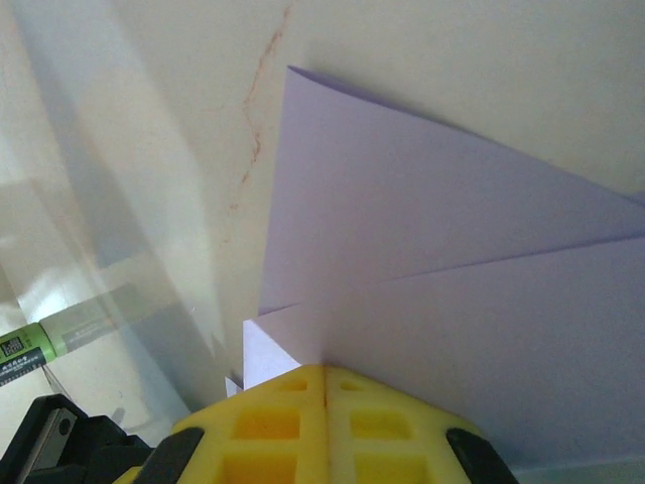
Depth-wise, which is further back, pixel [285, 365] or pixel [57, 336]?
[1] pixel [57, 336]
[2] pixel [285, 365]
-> [1] pixel [57, 336]
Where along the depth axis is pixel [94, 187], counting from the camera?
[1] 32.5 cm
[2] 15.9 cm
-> [2] 15.9 cm
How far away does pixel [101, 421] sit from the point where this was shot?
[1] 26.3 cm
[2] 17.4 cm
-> [2] 17.4 cm
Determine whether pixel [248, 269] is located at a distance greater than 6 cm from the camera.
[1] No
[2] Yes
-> [2] Yes
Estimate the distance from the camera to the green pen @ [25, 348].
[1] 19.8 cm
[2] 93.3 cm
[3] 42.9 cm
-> [3] 42.9 cm
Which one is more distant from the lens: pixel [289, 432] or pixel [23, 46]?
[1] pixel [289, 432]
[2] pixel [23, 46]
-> [2] pixel [23, 46]
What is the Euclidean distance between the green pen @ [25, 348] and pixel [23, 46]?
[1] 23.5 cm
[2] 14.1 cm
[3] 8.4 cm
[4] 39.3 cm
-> [4] 39.3 cm
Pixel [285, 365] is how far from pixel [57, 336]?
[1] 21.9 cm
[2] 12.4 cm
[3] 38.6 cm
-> [3] 38.6 cm
